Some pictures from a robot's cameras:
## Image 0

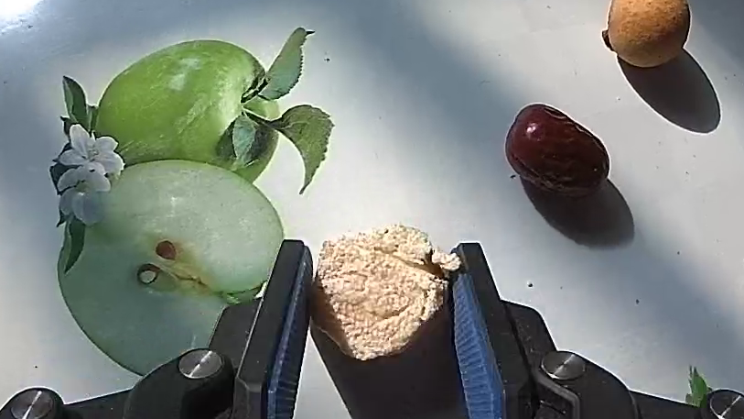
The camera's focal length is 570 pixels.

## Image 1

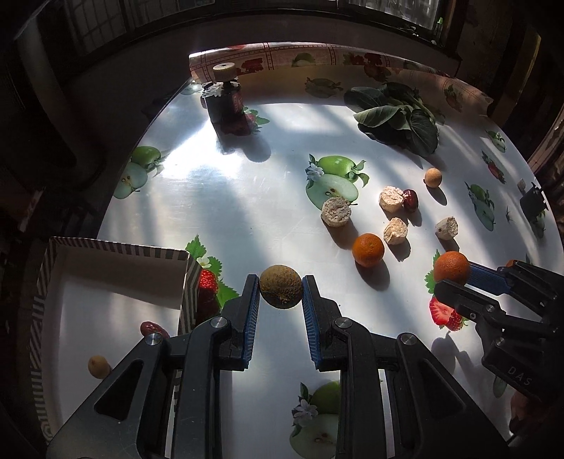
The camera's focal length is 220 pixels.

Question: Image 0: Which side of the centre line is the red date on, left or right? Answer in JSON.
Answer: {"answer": "right"}

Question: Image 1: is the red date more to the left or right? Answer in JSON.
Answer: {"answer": "right"}

